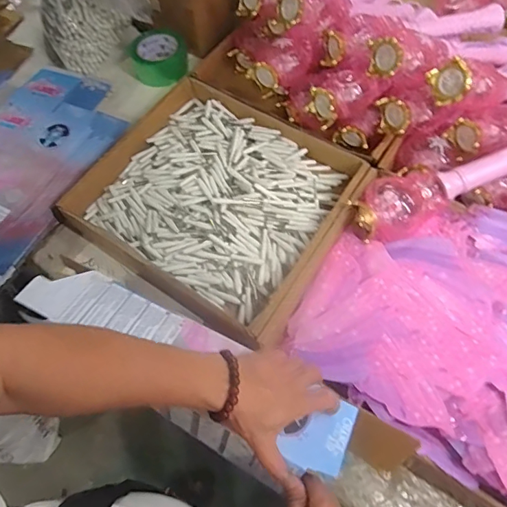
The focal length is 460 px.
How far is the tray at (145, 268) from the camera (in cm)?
74.6
